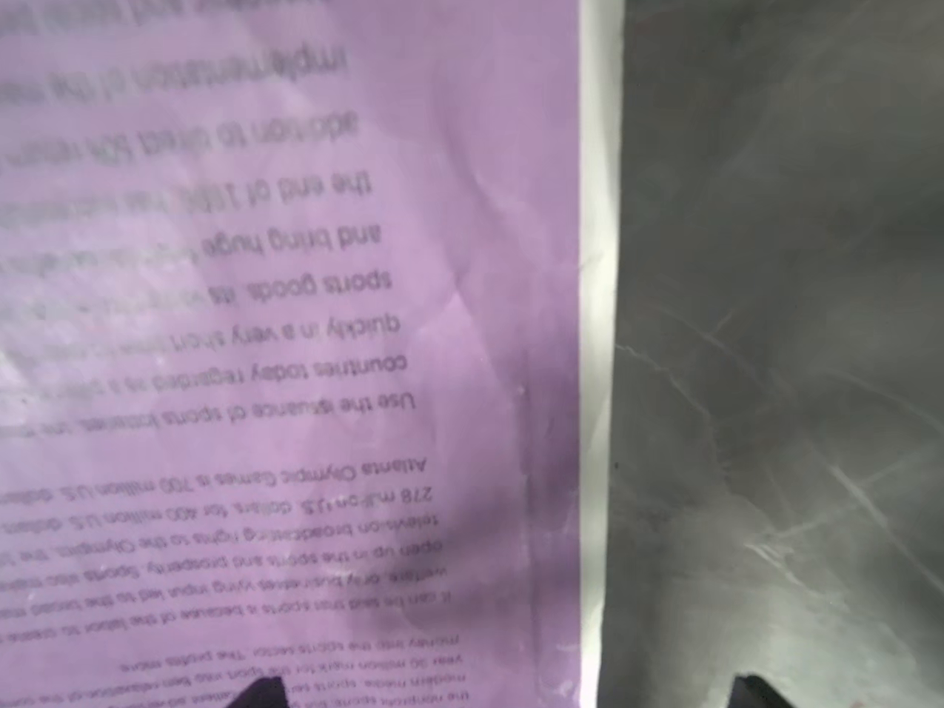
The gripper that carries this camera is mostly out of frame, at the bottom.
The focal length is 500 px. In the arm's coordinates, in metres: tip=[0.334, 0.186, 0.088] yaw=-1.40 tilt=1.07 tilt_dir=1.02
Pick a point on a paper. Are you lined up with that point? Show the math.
Paper: at (186, 255)
Going straight down, the gripper lands at: (720, 641)
Gap right in the picture ≈ -0.010 m
Gap up in the picture ≈ 0.073 m
Picture right, in the arm's axes = (cos(yaw), sin(yaw)) = (cos(-1.40), sin(-1.40)) = (0.170, -0.985)
Picture up, in the arm's axes = (-sin(yaw), cos(yaw)) = (0.985, 0.170)
Move = gap right * picture right + gap up * picture up = -0.010 * (0.170, -0.985) + 0.073 * (0.985, 0.170) = (0.070, 0.022) m
Goal = tip + move = (0.334, 0.186) + (0.070, 0.022) = (0.404, 0.208) m
Distance to move = sqrt(0.070^2 + 0.022^2) = 0.073 m
Lined up (within 0.02 m)? 0.073 >= 0.02, so no
